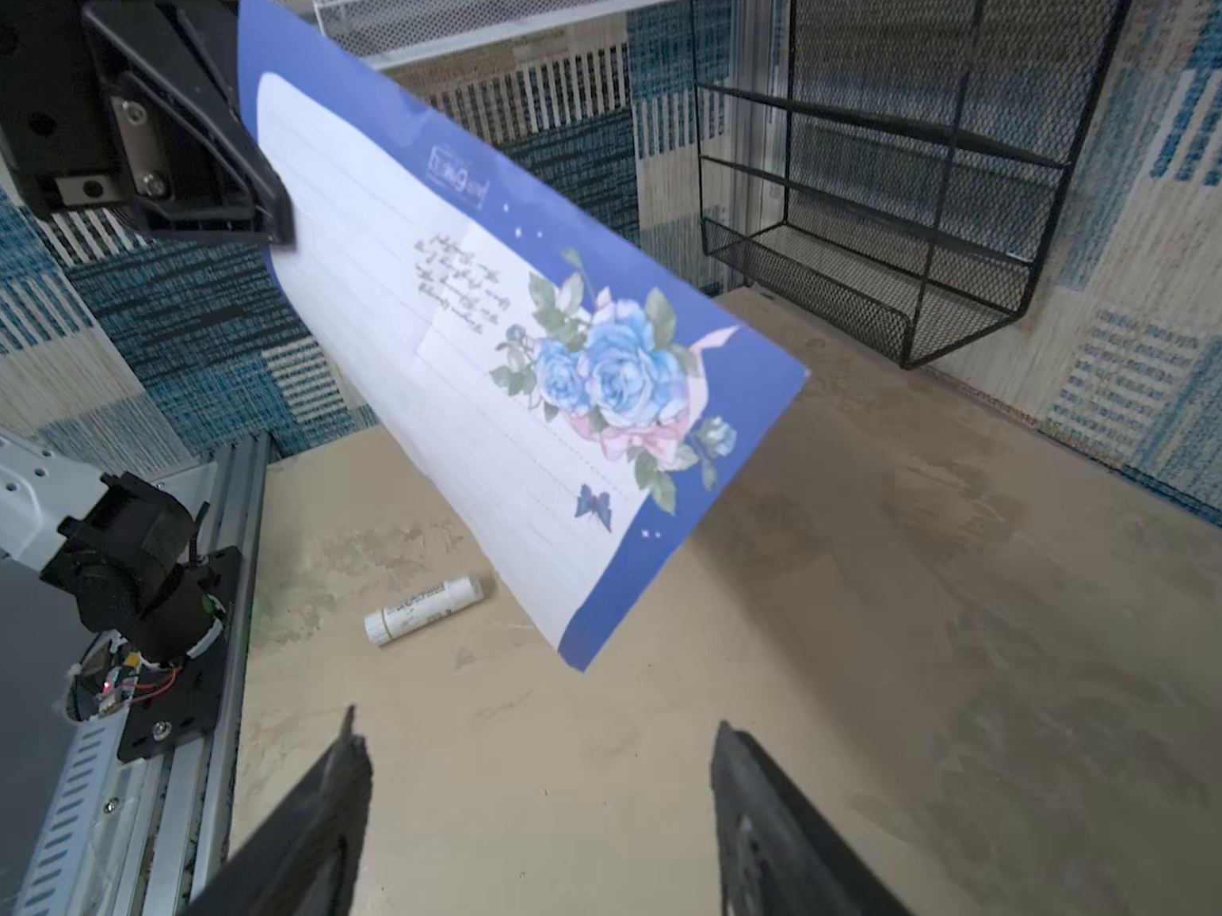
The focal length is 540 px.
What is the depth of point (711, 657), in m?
0.381
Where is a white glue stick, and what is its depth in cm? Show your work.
Location: (444, 599)
Edges: (367, 633), (480, 581)
Size in pixels = sqrt((480 - 367)^2 + (633 - 581)^2) = 124 px
Actual size ≈ 9.7 cm
Distance from the camera = focal length * actual size / size in pixels = 540 * 9.7 / 124 = 42.2 cm
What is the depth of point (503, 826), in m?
0.327
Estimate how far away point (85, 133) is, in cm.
17.3
